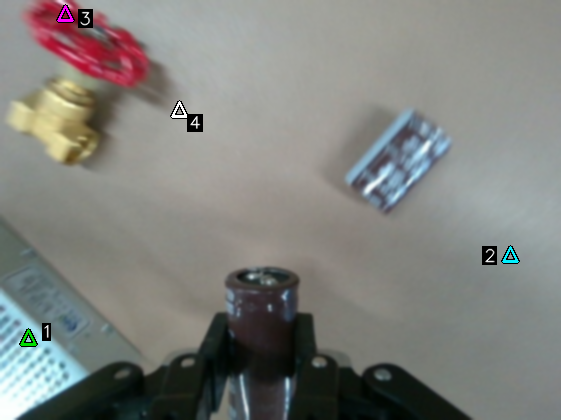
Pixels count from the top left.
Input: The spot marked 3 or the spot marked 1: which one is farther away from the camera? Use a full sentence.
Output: Comparing the spot marked 1 and the spot marked 3, the more distant object is the spot marked 1.
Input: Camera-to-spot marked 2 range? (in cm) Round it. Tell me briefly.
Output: The camera is separated from the spot marked 2 by 21cm.
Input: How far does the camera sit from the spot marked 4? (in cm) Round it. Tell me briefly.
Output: The spot marked 4 lies at roughly 20cm from the camera.
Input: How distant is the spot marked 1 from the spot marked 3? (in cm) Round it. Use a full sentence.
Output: A string stretched from the spot marked 3 to the spot marked 1 would measure 16cm.
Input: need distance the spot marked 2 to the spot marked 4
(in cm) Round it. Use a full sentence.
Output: The 3D distance between the spot marked 2 and the spot marked 4 comes to 20cm.
